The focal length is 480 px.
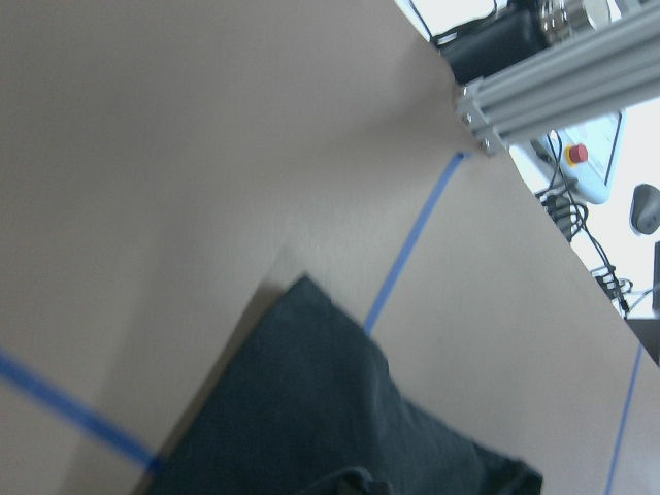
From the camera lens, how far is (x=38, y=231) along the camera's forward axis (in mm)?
256

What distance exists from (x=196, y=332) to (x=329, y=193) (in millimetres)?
145

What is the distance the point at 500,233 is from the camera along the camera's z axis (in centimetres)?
48.8

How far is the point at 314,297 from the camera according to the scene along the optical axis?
344 millimetres

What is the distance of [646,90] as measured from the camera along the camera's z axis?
353 millimetres

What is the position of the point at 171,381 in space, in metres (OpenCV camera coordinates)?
(-0.094, 0.077, 0.283)

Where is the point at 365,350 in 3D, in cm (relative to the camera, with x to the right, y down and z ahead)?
(2.6, 7.4, 35.7)

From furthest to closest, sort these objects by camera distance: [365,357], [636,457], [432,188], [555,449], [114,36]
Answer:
[636,457] → [555,449] → [432,188] → [365,357] → [114,36]

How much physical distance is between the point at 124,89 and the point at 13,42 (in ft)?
0.193

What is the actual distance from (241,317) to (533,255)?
1.135 ft

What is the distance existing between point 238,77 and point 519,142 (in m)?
0.270

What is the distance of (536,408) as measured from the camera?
49.0cm

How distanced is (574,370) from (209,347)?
1.415ft

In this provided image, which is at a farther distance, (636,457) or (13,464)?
(636,457)

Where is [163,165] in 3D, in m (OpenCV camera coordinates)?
(-0.104, -0.053, 0.299)

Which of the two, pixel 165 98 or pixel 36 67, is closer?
pixel 36 67

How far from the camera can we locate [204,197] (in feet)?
1.022

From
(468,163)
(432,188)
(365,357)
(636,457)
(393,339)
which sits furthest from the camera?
(636,457)

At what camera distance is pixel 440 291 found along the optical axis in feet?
1.403

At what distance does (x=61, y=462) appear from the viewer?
0.249m

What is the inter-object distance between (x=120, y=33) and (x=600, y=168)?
2.431 feet

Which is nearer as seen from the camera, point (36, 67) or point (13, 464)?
point (13, 464)

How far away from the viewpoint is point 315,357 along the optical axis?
1.101 ft
